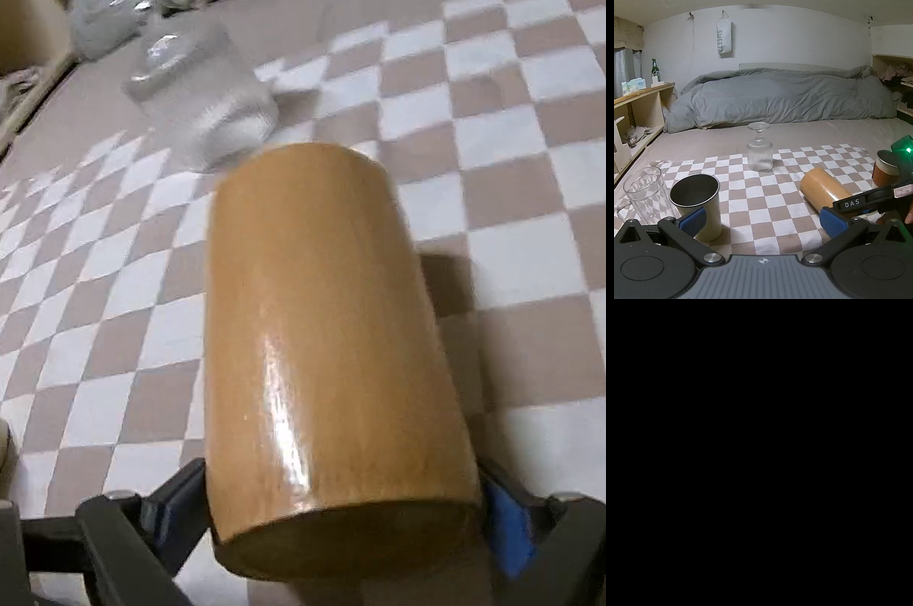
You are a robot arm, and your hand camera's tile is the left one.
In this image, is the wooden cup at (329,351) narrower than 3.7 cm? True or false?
false

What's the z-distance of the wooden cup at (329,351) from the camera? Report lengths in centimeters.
11.9 cm

